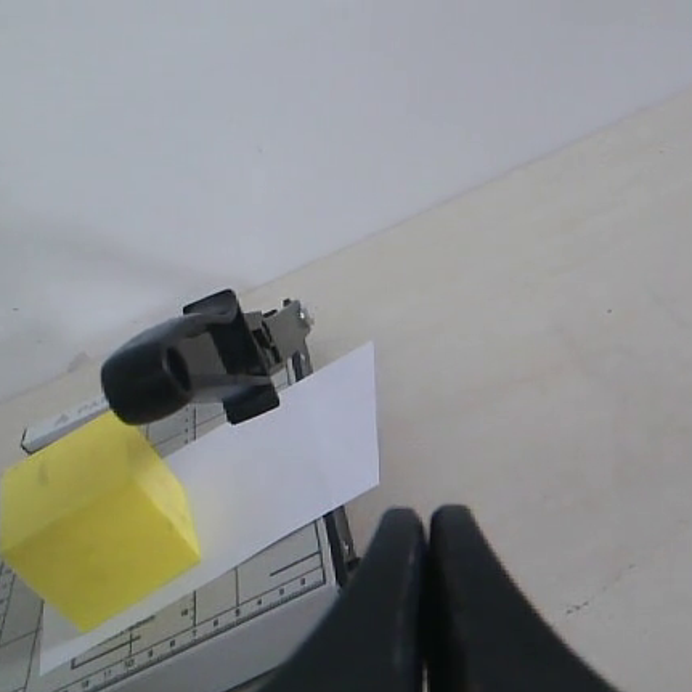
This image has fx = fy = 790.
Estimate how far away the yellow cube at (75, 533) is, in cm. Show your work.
Physical size ~ 7.8 cm
Edge pixels: (15, 570), (172, 476)
Apparent size = sqrt((172 - 15)**2 + (570 - 476)**2) = 183 px
Distance = focal length * physical size / apparent size = 790 * 7.8 / 183 = 33.7 cm
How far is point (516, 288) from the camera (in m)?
0.506
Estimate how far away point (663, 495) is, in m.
0.344
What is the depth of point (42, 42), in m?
0.509
